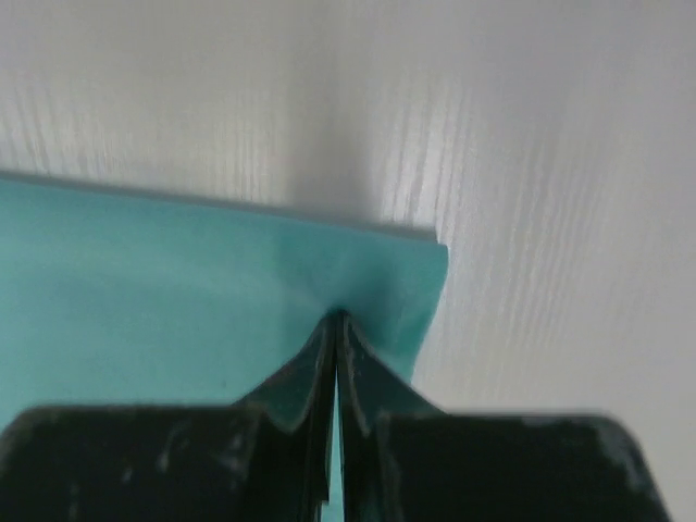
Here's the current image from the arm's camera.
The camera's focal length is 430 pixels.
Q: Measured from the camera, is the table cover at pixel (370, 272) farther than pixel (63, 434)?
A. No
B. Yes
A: B
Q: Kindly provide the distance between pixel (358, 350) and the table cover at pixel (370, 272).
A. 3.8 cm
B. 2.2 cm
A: A
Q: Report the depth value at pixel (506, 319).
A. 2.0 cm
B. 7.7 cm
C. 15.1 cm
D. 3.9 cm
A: C
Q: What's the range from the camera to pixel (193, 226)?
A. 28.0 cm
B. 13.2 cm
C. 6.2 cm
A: B
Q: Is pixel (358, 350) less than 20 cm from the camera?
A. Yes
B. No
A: A
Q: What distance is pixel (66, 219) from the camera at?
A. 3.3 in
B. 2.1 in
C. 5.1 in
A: C
